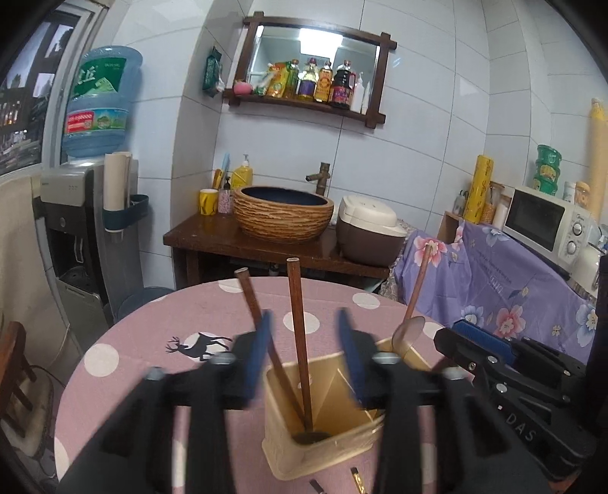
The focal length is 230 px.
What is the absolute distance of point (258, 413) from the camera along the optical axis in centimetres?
25.1

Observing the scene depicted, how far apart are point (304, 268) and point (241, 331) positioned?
1.400 feet

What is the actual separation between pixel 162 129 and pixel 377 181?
993mm

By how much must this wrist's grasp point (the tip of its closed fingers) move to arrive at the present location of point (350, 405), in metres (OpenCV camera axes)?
(0.041, 0.100, 0.045)

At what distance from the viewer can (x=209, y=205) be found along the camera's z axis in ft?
3.117

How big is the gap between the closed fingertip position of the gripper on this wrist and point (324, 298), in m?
0.418

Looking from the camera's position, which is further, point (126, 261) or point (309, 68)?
point (309, 68)

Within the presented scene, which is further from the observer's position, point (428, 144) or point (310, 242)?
point (428, 144)

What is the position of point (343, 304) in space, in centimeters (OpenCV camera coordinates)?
(9.0, 11.4, 52.5)

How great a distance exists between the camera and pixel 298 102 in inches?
33.91

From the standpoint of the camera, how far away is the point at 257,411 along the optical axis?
25.3 cm

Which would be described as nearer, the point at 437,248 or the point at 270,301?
the point at 270,301

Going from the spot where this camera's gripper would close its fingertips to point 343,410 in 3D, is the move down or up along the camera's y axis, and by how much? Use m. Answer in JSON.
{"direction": "down", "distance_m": 0.112}

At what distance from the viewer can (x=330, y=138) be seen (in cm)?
101.4

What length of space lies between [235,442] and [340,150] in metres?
1.140

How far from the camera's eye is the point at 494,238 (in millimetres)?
761

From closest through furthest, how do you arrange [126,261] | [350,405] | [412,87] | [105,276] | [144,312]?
[350,405], [144,312], [105,276], [126,261], [412,87]

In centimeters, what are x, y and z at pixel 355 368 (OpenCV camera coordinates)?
(1.8, 4.0, 7.5)

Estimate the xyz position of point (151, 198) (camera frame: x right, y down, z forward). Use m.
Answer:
(-0.565, -0.207, 0.707)

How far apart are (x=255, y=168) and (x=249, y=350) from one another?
109.8 centimetres

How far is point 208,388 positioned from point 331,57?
1.297 m

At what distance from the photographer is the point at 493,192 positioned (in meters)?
0.881

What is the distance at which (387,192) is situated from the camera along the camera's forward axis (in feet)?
3.697

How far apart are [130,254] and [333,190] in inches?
37.96

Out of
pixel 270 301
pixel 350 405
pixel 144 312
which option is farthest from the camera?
pixel 270 301

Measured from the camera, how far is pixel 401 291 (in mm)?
765

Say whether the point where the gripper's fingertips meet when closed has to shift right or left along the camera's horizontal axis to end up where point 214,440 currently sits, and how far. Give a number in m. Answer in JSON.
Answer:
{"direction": "left", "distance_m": 0.023}
